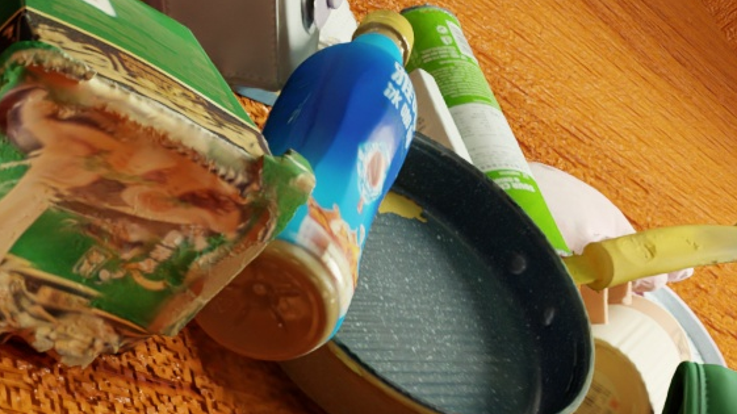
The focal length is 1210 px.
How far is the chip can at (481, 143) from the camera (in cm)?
80.0
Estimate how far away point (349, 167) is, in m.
0.500
